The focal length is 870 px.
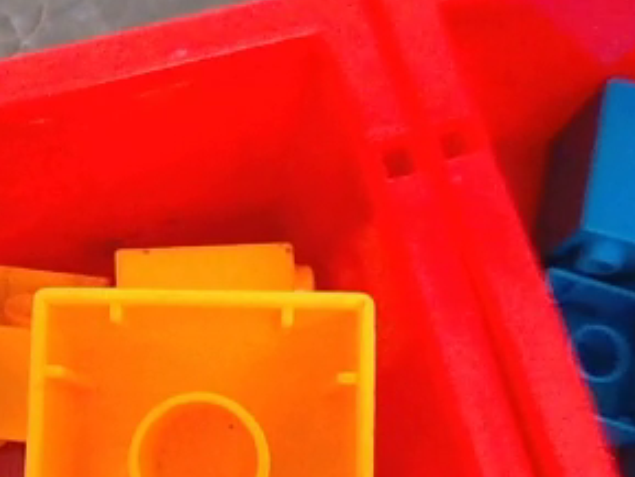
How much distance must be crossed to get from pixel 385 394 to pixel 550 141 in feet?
0.323

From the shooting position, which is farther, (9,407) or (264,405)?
(9,407)

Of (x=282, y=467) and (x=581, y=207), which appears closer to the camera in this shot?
(x=282, y=467)

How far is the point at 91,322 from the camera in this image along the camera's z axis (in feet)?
0.267

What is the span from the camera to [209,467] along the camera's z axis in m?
0.080

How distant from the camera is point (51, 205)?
0.177 m

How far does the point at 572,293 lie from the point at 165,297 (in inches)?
5.70

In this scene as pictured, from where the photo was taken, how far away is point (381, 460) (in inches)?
7.18

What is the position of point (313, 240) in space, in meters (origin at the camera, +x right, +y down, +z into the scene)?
(-0.001, 0.001, 0.191)

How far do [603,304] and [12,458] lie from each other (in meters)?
0.141

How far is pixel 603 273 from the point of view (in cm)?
21.0

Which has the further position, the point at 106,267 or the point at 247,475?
the point at 106,267

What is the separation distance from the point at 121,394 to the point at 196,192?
0.374 feet

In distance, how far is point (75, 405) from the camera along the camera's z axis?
0.263ft

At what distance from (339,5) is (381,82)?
16mm

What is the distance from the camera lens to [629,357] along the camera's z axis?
0.205 metres

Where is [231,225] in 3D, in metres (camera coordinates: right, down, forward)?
(-0.021, -0.003, 0.215)

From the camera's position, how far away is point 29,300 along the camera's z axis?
0.189 metres

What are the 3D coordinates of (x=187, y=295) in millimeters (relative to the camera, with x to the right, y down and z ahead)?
(-12, 5, 80)

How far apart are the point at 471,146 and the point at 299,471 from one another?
84 mm

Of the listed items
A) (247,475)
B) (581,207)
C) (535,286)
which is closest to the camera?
(247,475)

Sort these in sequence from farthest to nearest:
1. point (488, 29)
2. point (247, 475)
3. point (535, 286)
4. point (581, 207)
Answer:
point (581, 207), point (488, 29), point (535, 286), point (247, 475)

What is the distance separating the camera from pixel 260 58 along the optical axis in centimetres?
15.4
